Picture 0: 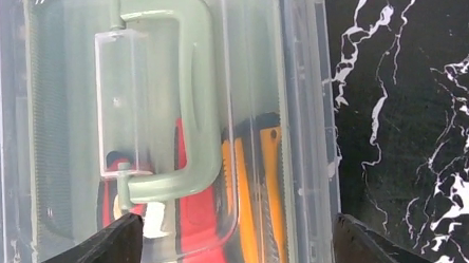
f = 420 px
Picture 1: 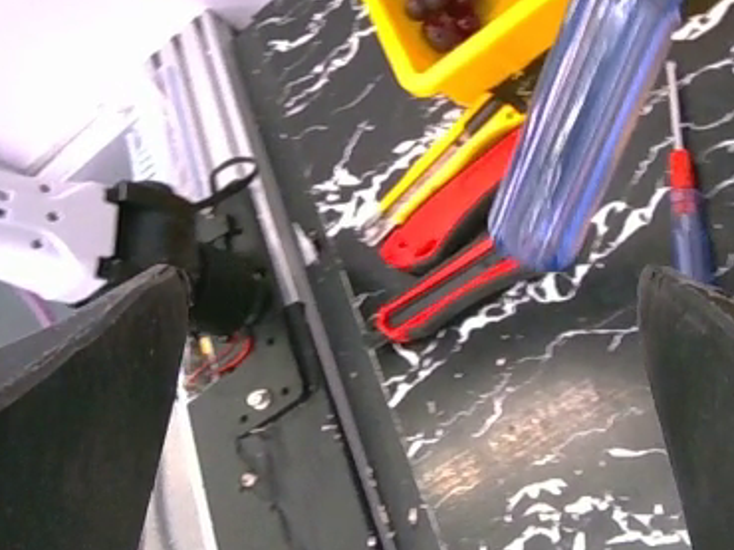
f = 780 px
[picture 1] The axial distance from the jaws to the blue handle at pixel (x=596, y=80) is 0.044 metres.
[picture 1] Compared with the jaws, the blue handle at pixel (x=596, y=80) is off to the right.
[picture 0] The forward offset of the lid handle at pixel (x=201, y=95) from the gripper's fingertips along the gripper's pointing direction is 0.093 metres.
